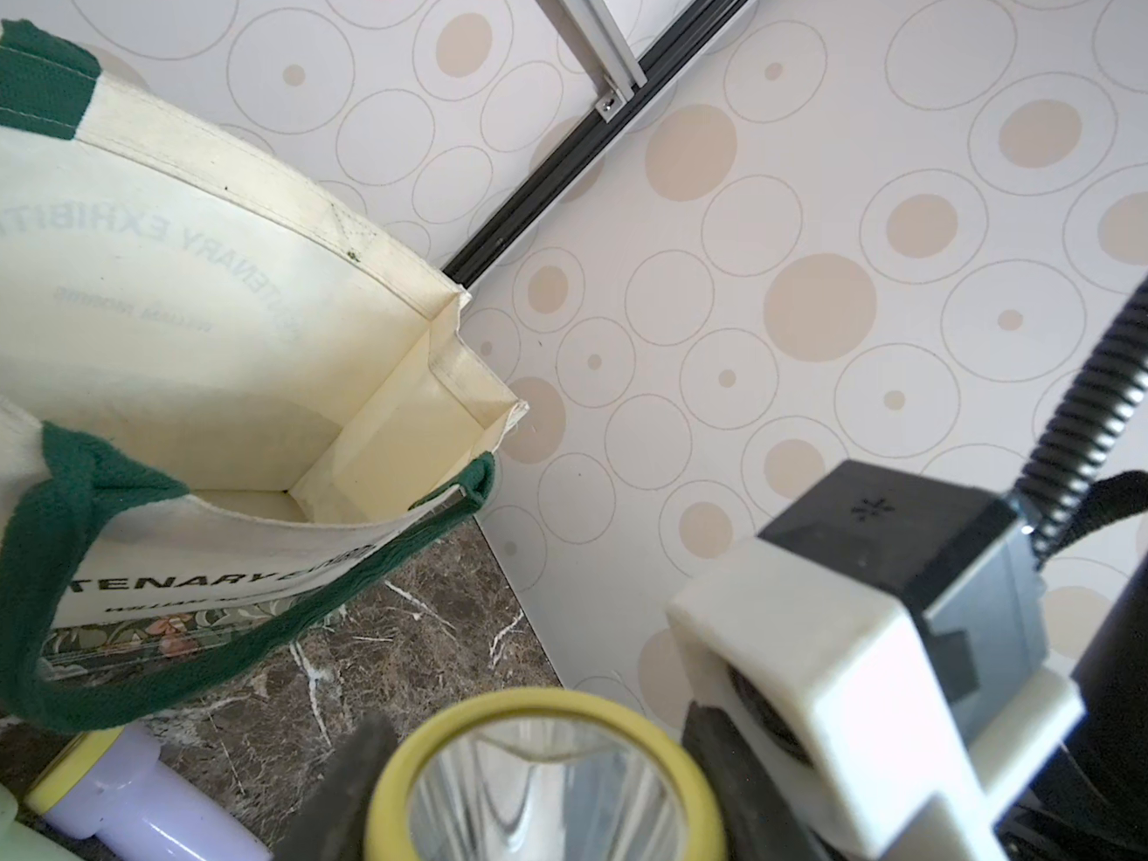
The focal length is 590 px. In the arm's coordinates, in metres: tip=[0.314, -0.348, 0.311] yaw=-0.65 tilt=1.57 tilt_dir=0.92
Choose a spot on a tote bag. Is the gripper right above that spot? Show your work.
Tote bag: at (160, 295)
Where the gripper would land: (534, 743)
Error right in the picture ≈ -0.139 m
Error up in the picture ≈ 0.261 m
Picture right, in the arm's axes = (cos(yaw), sin(yaw)) = (cos(-0.65), sin(-0.65)) = (0.796, -0.605)
Picture up, in the arm's axes = (-sin(yaw), cos(yaw)) = (0.605, 0.796)
Move = error right · picture right + error up · picture up = -0.139 · (0.796, -0.605) + 0.261 · (0.605, 0.796) = (0.047, 0.292) m
Target = tip + move = (0.314, -0.348) + (0.047, 0.292) = (0.361, -0.056) m
Length of the move = √(0.047² + 0.292²) = 0.296 m
Lined up (within 0.02 m)? 0.296 ≥ 0.02, so no
